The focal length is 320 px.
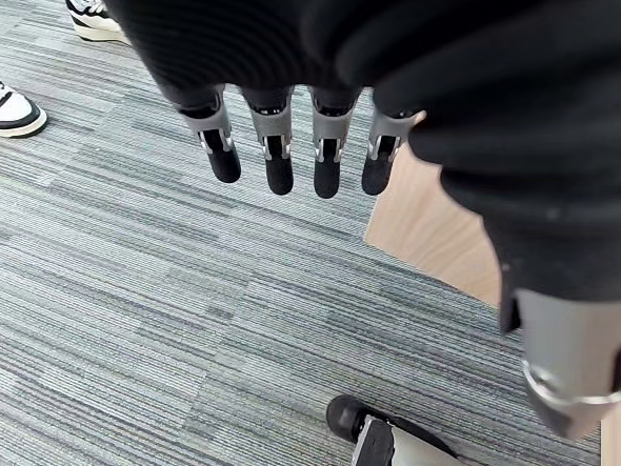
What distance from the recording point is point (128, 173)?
686mm

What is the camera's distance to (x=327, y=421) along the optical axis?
0.451 m

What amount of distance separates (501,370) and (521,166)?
570 mm

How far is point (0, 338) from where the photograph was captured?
1.700ft

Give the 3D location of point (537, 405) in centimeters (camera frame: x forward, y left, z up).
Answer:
(8.8, -6.4, -4.9)

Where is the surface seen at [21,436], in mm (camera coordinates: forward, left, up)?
(455, 415, -292)

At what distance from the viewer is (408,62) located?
0.047 metres

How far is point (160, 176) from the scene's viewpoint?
0.682 metres

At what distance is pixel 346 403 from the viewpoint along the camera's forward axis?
44.7 centimetres

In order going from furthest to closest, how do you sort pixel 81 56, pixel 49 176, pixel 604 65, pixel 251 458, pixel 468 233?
pixel 81 56 → pixel 49 176 → pixel 251 458 → pixel 468 233 → pixel 604 65

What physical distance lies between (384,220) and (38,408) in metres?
0.580

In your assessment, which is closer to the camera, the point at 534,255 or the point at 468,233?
the point at 534,255

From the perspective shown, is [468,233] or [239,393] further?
[239,393]

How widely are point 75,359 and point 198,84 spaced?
598mm

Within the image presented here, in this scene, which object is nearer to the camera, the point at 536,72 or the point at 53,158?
the point at 536,72

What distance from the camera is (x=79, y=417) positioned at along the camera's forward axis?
46.8 centimetres

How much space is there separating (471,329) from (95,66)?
3.463 ft

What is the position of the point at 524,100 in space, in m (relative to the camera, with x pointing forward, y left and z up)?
(0.039, -0.026, 0.016)

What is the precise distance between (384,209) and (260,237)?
0.870 ft

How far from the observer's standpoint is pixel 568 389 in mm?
60

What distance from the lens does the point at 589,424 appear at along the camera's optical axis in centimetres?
8.4

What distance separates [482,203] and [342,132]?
0.092m

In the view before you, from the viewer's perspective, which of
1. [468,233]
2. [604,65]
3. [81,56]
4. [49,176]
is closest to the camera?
[604,65]
